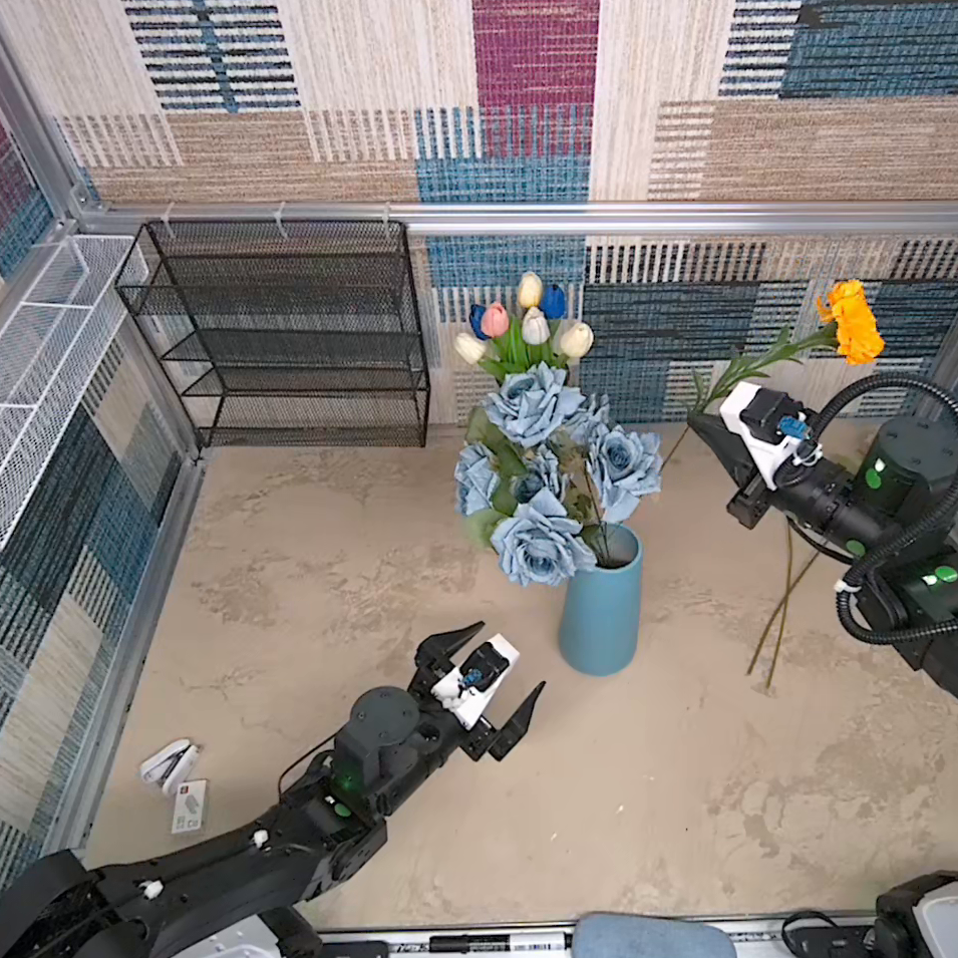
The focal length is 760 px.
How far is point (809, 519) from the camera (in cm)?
62.8
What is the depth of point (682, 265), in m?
1.070
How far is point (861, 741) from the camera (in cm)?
91.1
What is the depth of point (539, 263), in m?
1.059
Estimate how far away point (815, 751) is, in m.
0.901
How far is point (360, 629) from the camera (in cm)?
100.7
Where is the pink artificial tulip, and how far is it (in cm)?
(495, 322), 93.2 cm
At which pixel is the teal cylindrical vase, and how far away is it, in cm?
(601, 606), 83.7 cm
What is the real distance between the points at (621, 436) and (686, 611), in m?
0.386
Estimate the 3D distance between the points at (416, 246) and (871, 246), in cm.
62.5
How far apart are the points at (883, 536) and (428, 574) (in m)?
0.631
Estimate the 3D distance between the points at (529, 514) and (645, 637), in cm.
40.2
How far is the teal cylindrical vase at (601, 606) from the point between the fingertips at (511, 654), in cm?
11.3
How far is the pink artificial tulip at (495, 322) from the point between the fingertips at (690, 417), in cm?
33.3
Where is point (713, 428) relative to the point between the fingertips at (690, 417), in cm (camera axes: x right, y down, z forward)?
1.4, 1.3, -3.0
